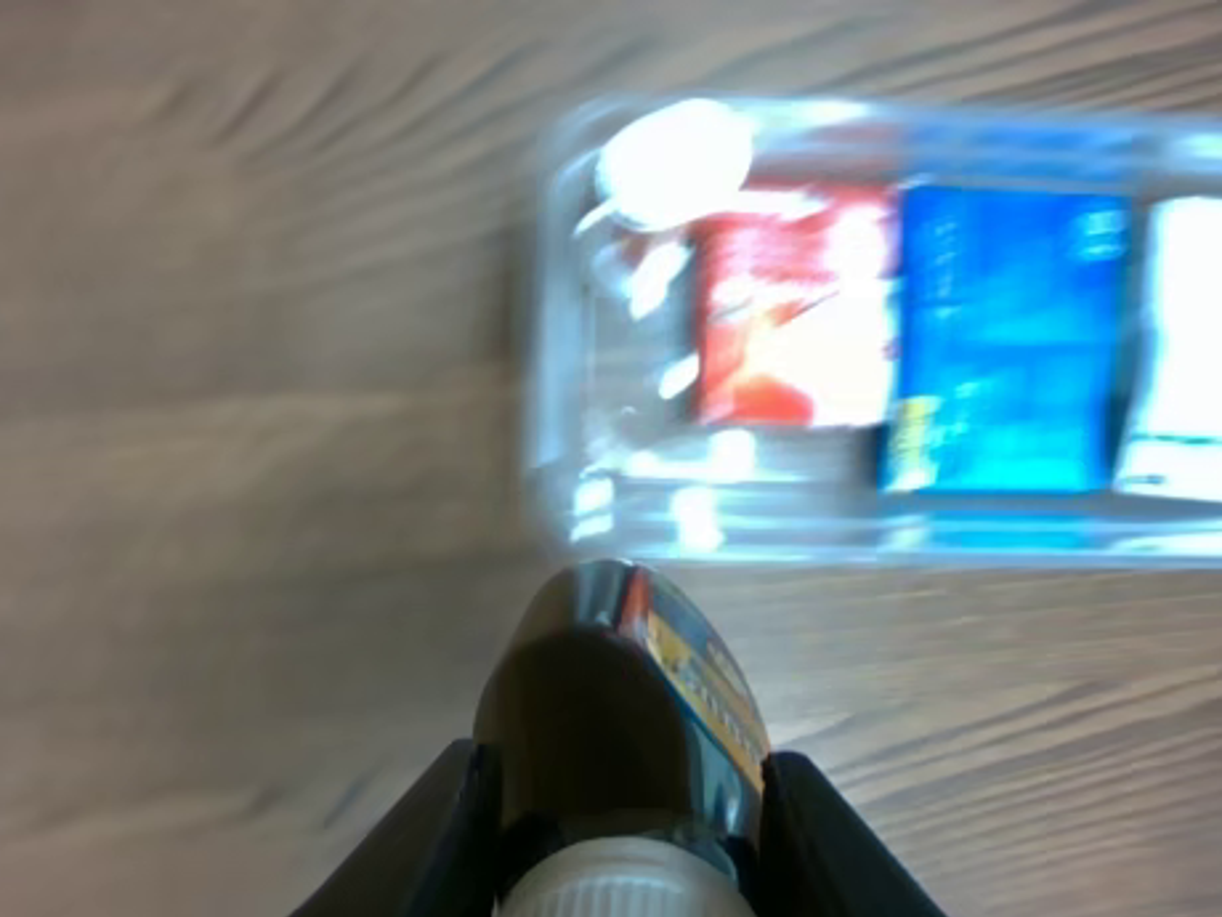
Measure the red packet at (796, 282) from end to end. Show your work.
True size ≈ 8.6 cm
Edges: (796, 182), (796, 423)
Size in the image = 423 - 182 = 241 px
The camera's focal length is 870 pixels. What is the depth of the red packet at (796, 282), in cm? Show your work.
Depth = focal length × true size / size in the image = 870 × 8.6 / 241 = 31.0 cm
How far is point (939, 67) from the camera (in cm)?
33.6
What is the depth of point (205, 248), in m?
0.328
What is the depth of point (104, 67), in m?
0.317
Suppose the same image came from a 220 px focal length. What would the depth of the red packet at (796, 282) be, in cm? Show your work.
Depth = focal length × true size / size in the image = 220 × 8.6 / 241 = 7.9 cm
